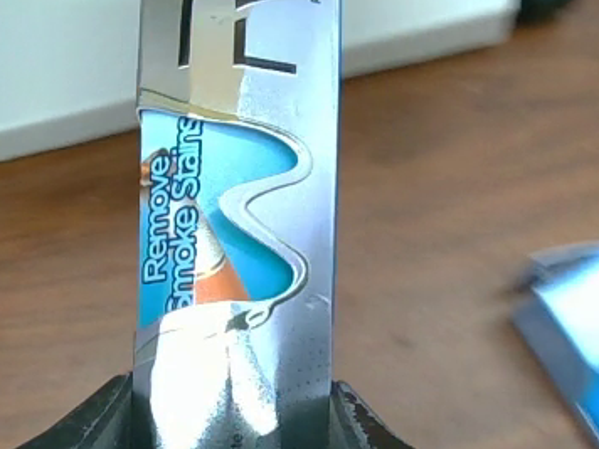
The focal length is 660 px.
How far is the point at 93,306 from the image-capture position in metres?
0.267

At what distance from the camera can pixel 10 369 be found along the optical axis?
259 millimetres

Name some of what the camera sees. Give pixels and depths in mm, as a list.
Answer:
- silver toothpaste carton (238, 133): 142 mm

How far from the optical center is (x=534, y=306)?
0.233 metres

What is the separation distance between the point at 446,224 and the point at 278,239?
151mm

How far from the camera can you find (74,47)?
0.915 feet

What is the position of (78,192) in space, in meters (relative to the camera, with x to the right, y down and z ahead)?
(-0.097, -0.014, 0.285)

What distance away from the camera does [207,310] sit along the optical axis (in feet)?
0.437

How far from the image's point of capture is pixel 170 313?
5.23 inches

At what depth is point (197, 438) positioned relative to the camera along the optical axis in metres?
0.127

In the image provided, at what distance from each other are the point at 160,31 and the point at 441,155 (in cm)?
16.5

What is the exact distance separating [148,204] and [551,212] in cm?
19.1

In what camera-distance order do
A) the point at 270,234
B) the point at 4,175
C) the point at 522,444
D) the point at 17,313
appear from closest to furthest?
the point at 270,234, the point at 522,444, the point at 17,313, the point at 4,175

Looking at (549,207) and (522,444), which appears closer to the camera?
(522,444)

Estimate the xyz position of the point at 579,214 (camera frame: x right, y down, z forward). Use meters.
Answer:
(0.114, -0.004, 0.273)

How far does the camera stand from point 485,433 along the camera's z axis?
245mm

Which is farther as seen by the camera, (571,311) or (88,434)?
(571,311)
